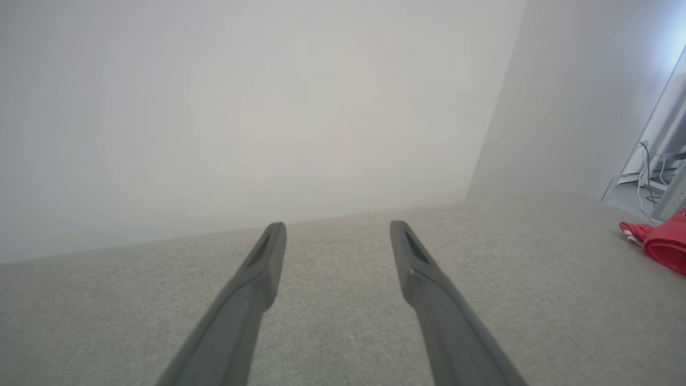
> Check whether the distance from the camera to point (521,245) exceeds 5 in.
Yes.
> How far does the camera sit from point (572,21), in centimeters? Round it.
About 60 cm.
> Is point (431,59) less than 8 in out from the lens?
No.
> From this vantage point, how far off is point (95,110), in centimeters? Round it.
The depth is 35 cm.
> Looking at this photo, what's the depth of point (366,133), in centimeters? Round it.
Close to 53 cm.
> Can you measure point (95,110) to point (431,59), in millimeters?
They're about 567 mm apart.
